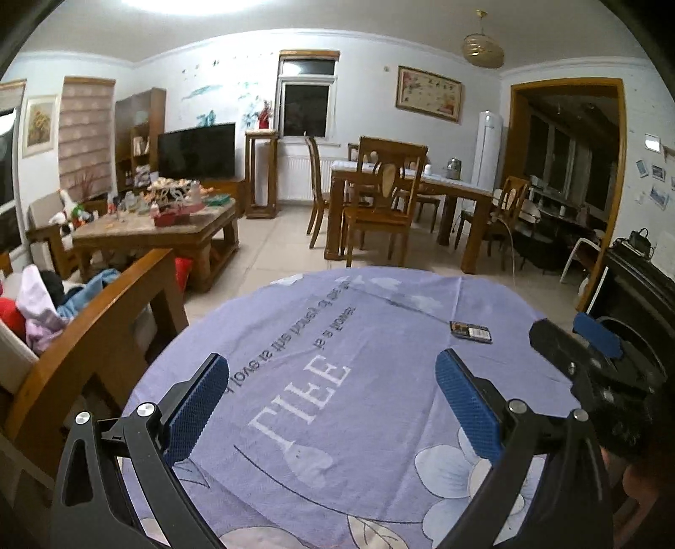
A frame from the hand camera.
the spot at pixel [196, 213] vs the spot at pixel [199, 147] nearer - The spot at pixel [196, 213]
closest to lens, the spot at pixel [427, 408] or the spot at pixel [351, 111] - The spot at pixel [427, 408]
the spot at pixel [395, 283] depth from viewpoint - 1.4 feet
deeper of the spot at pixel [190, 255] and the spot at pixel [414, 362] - The spot at pixel [190, 255]
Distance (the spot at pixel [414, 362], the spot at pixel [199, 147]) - 12.3 feet
